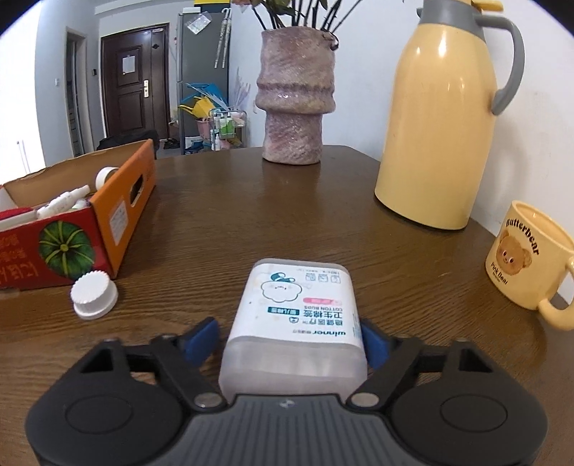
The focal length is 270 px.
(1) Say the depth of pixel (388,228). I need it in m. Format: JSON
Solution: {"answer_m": 0.285}
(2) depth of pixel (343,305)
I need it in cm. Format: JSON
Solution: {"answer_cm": 13.1}
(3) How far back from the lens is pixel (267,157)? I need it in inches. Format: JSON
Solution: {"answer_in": 17.7}
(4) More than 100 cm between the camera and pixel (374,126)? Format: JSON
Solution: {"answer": false}
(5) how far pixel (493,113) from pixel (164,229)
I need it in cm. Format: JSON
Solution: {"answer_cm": 38.1}
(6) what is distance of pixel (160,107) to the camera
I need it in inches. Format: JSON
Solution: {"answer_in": 138.6}
